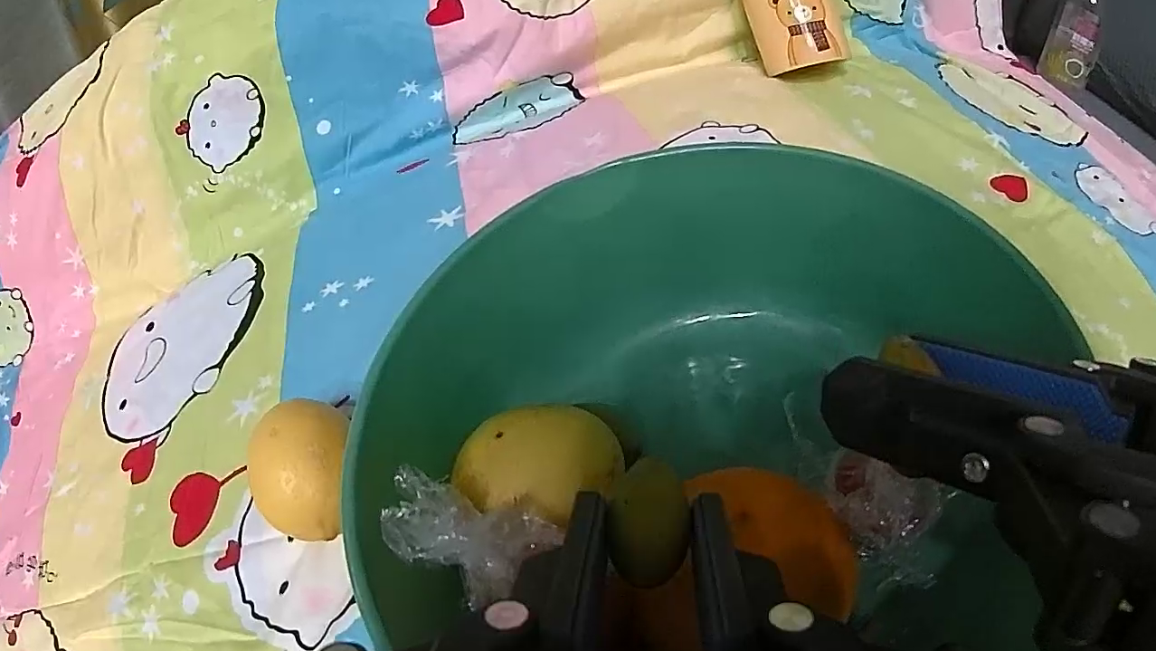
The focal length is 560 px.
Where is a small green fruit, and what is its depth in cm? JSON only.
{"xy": [649, 536], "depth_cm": 11.1}
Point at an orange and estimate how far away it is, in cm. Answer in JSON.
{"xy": [781, 531], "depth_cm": 13.4}
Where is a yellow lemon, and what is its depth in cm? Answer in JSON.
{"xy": [297, 468], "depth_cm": 16.8}
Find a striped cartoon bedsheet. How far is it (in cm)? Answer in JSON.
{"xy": [202, 187], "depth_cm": 31.1}
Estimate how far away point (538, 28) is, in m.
0.339
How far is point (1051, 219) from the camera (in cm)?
26.9
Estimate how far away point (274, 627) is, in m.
0.169
